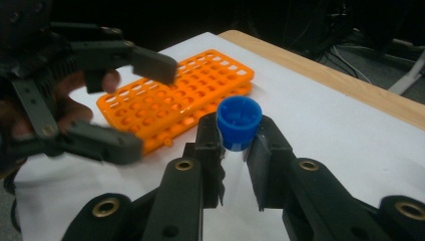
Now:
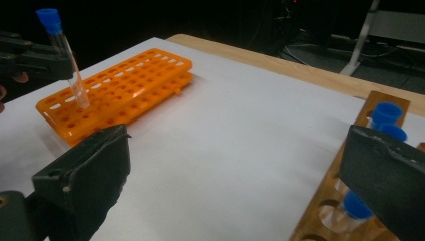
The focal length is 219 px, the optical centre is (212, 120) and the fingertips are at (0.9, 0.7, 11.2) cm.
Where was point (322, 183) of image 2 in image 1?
out of view
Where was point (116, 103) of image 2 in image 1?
[176, 111]
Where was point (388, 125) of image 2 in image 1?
out of view
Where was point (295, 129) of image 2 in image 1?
[367, 169]
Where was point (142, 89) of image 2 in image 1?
[203, 98]
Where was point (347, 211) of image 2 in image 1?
out of view
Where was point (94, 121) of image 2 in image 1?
[154, 128]
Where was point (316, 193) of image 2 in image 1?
out of view
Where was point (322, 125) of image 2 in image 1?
[399, 168]
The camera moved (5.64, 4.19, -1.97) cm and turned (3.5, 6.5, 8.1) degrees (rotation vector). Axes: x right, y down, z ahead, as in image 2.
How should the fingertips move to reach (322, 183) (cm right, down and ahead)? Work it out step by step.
Same point in image 1: out of view, so can't triangulate
Depth ≈ 16.3 cm
Right of the camera = (x - centre x) · depth / focal length = (322 - 212) · 16.3 / 219 = 8.2 cm
Down from the camera = (y - centre y) · depth / focal length = (183 - 120) · 16.3 / 219 = 4.7 cm
From the fingertips = (right, down, depth) - fingertips = (8.2, 4.7, 16.3) - (0.9, 0.7, 11.2) = (7.3, 4.0, 5.1) cm
Between the fingers? no
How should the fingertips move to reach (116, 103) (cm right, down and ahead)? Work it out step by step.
Same point in image 1: (176, 111)
Lens distortion: small
Without the rotation = (176, 111) rotated by (-3.5, -6.5, -8.1) degrees = (150, 131)
Shift in x = 150 - 116 = 34 px
Pixels from centre = 150 - 212 = -62 px
Depth = (focal length · move right - pixels from centre · move ahead) / shift = (219 · 5.64 - (-62) · (-1.97)) / 34 = (1235.16 - 122.14) / 34 = 1113.02 / 34 = 32.7 cm
Right of the camera = (x - centre x) · depth / focal length = (116 - 212) · 32.7 / 219 = -14.3 cm
Down from the camera = (y - centre y) · depth / focal length = (103 - 120) · 32.7 / 219 = -2.5 cm
From the fingertips = (right, down, depth) - fingertips = (-14.3, -2.5, 32.7) - (0.9, 0.7, 11.2) = (-15.2, -3.2, 21.5) cm
Between the fingers? no
